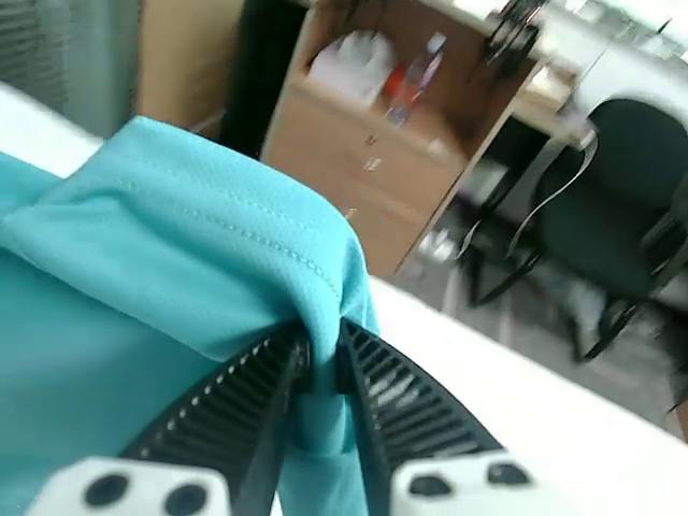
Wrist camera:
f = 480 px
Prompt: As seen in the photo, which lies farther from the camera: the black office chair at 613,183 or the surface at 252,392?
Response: The black office chair at 613,183 sits farther back.

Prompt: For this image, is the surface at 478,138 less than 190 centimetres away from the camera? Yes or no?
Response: yes

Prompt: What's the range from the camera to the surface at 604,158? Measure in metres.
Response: The surface at 604,158 sits about 1.808 metres away.

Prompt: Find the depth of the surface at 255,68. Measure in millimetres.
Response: Around 2052 millimetres.

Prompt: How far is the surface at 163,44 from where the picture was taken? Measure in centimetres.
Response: It's 135.6 centimetres away.

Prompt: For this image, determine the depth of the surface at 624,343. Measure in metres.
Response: Roughly 2.054 metres.

